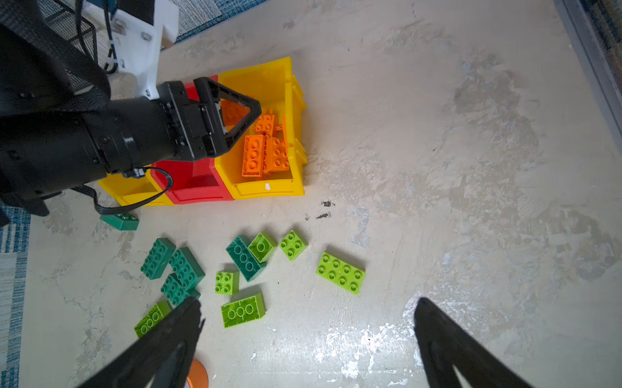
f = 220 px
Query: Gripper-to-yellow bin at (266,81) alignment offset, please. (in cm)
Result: 5.9 left, 7.6 up
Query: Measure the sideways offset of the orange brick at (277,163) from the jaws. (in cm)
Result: 4.3 left
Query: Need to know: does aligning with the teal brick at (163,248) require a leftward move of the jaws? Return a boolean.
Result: True
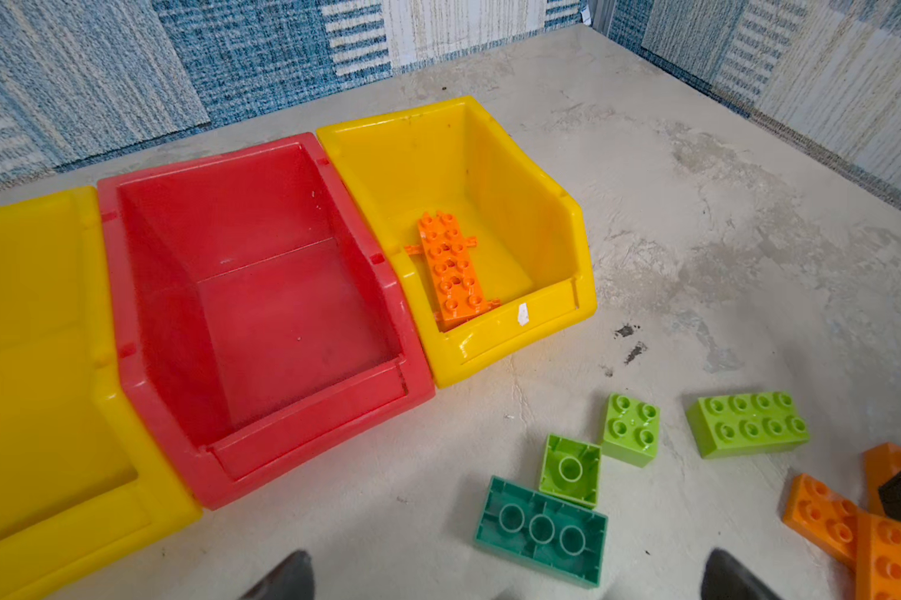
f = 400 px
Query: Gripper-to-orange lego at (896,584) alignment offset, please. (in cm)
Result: 20.5 right, 11.2 down
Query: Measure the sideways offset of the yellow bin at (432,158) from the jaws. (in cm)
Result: 5.5 left
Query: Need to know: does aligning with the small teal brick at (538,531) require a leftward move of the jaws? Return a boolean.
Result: False
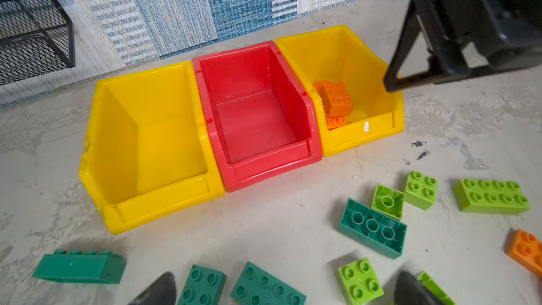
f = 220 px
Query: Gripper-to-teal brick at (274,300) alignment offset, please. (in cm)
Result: 0.8 left, 11.2 down
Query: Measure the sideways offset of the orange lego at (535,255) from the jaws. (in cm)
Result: 25.6 right
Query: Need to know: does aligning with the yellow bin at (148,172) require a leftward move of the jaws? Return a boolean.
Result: True
